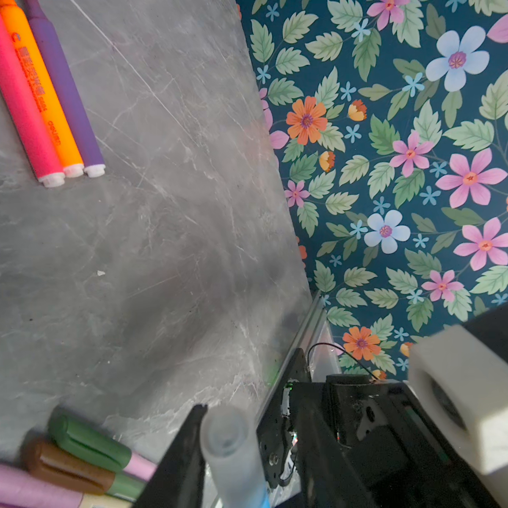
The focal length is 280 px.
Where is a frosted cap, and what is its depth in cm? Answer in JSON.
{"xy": [225, 440], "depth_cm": 7.7}
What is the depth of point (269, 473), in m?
0.331
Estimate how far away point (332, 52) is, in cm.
55.6
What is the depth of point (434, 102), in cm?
51.5
